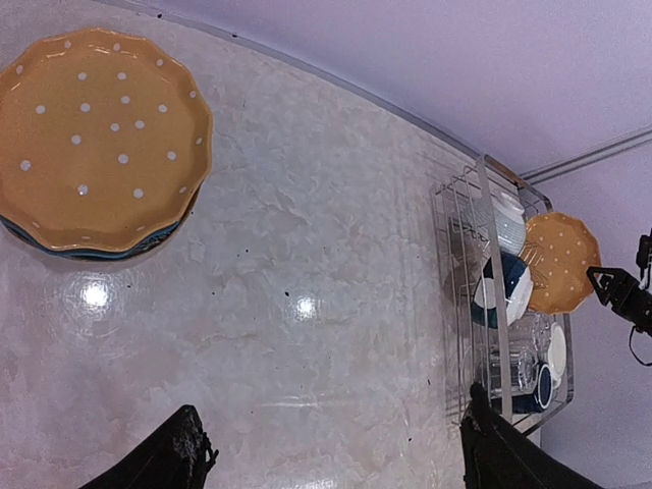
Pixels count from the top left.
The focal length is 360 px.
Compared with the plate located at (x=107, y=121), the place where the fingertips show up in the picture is lower.
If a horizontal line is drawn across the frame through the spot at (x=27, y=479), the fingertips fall above it.
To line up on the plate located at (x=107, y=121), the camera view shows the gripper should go up.
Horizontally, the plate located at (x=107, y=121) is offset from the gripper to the left.
